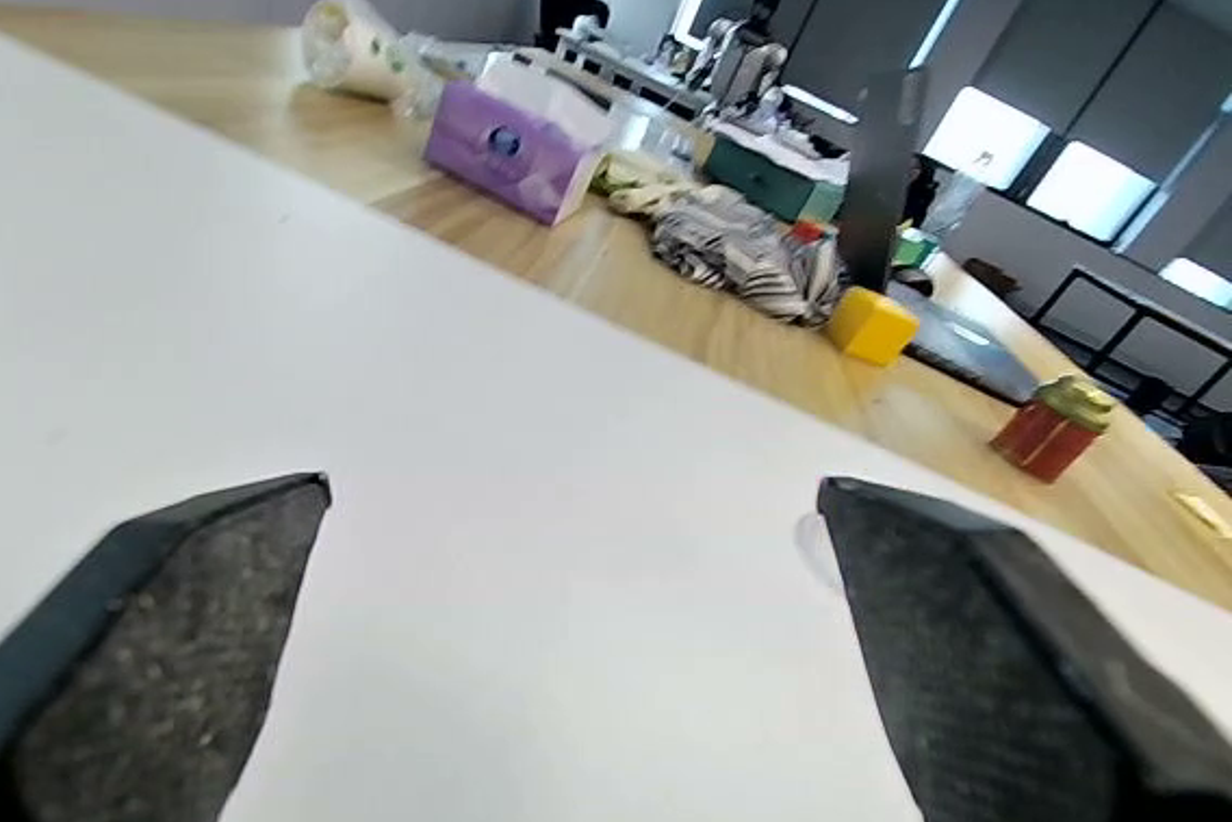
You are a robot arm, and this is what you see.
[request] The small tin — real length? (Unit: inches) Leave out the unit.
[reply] 3.2
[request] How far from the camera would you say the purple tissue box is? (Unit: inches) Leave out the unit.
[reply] 21.2
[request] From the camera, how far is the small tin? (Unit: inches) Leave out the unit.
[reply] 19.2
